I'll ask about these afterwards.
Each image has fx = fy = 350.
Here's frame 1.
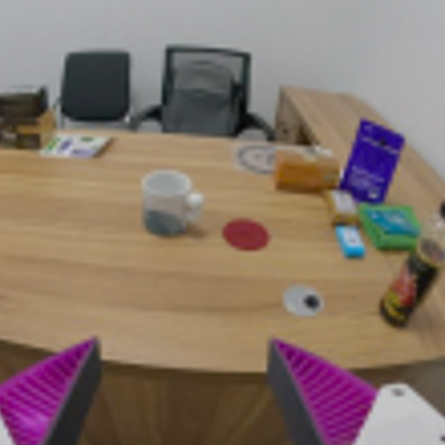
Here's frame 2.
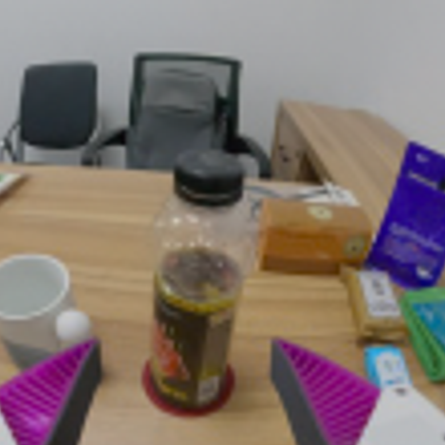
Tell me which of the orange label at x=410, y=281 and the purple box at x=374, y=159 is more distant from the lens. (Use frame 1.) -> The purple box
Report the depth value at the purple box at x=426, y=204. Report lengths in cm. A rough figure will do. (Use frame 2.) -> 44 cm
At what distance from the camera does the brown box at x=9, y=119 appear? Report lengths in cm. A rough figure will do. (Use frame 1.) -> 82 cm
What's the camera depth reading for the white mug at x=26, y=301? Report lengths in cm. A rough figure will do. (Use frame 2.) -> 33 cm
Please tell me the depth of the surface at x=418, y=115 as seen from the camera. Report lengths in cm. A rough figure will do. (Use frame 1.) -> 124 cm
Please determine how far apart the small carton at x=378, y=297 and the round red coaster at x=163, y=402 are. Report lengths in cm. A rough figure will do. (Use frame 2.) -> 28 cm
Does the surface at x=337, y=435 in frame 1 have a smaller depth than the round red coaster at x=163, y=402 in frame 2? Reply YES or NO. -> YES
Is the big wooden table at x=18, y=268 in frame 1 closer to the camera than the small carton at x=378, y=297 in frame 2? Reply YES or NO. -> NO
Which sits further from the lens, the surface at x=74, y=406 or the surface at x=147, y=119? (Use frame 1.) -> The surface at x=147, y=119
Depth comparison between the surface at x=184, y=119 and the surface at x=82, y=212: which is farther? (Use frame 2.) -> The surface at x=184, y=119
